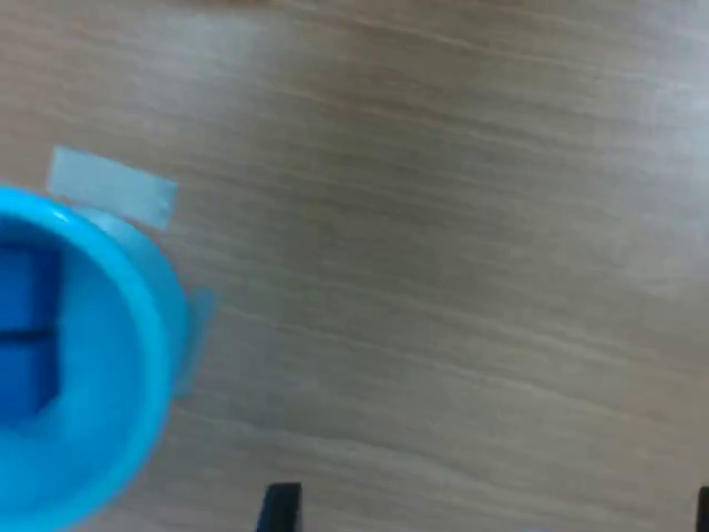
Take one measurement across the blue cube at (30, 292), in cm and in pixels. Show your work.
True span ≈ 2.9 cm
Opposite edges: (30, 247), (30, 329)
Span in the image = 329 − 247 = 82 px
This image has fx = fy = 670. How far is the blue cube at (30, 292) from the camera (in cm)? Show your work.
Distance from the camera = focal length × true span ÷ span in the image = 670 × 2.9 ÷ 82 = 23.7 cm
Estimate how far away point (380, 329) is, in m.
0.259
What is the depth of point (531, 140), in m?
0.254
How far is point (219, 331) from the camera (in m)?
0.256
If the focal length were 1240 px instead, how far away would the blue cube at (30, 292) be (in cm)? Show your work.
Distance from the camera = focal length × true span ÷ span in the image = 1240 × 2.9 ÷ 82 = 43.9 cm
